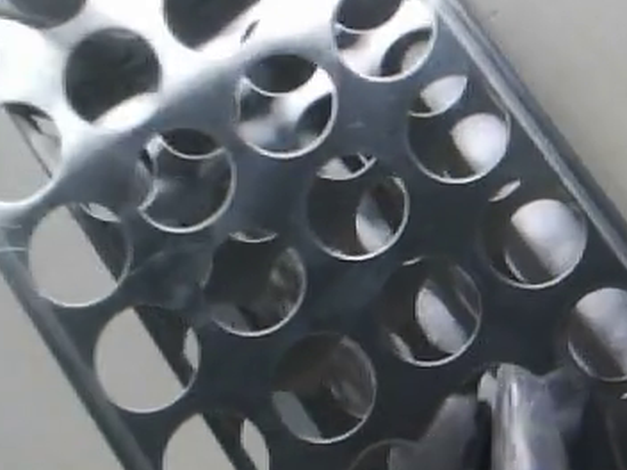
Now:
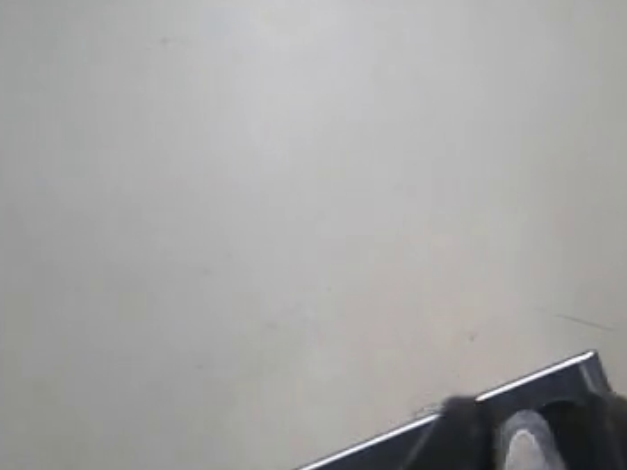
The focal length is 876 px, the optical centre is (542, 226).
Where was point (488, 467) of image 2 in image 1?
on the gripper
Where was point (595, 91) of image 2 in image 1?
out of view
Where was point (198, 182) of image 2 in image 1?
out of view
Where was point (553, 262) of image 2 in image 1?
out of view
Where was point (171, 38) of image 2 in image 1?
out of view
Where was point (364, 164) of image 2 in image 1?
out of view
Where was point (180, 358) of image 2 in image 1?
out of view
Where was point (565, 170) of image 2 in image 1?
out of view
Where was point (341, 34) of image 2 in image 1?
out of view
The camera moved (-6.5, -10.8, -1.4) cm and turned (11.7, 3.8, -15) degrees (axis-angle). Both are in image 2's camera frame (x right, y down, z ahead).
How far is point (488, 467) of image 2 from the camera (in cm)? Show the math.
Match in image 1: it moves with the camera, so can't triangulate
Depth ≈ 10.4 cm
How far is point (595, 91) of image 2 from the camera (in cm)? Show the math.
Match in image 1: out of view, so can't triangulate
Depth ≈ 33.9 cm
